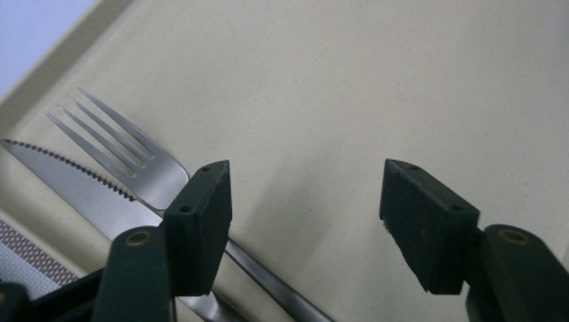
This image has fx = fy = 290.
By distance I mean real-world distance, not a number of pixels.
Distance of point (293, 63) relative to point (244, 55)?
2.7 centimeters

Distance of point (485, 165) relative to point (285, 305)?
12.0 centimeters

Distance of point (361, 283) relative to point (401, 52)?
12.4 centimeters

How far into the scene is point (485, 165), counting from the camera?
14.6 centimeters

Which of the two, point (361, 283) or point (293, 63), is further from the camera?
Point (293, 63)

ok so point (401, 52) and point (285, 305), which one is further away from the camera in this shot
Point (401, 52)

